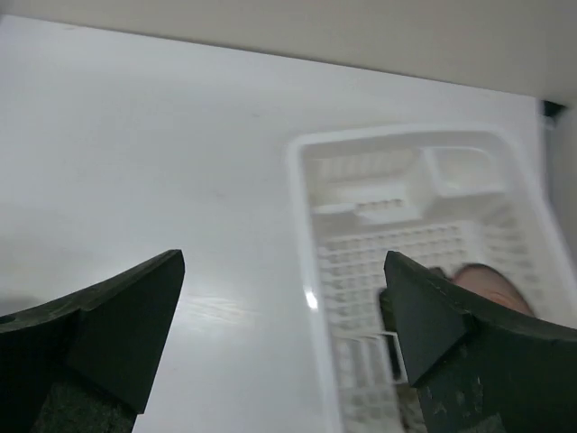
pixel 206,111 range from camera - 26 in
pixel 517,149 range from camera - 19 in
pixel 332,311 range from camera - 21 in
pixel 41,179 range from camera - 24 in
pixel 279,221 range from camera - 23 in
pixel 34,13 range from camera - 28 in
